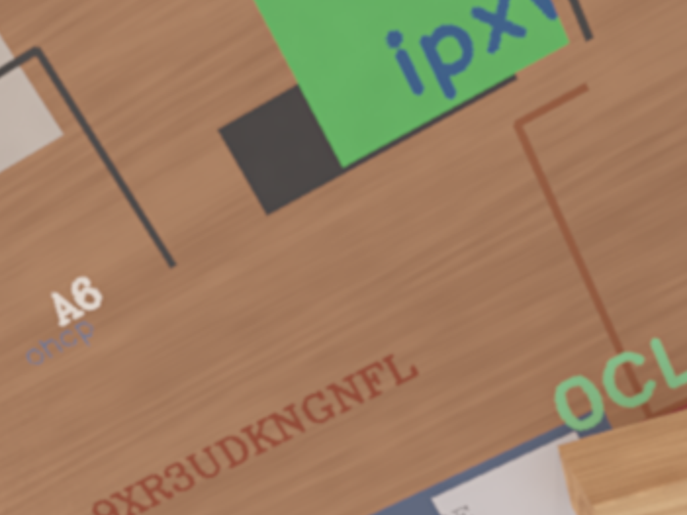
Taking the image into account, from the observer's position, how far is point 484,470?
0.902 feet

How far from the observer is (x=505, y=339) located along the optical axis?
0.262 m

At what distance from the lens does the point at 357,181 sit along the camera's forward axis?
0.806 feet

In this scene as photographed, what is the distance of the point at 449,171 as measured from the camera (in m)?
0.247

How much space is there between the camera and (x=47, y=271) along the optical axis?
24.7cm

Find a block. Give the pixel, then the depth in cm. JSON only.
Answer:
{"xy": [662, 488], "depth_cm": 24.1}

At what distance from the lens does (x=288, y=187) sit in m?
0.245
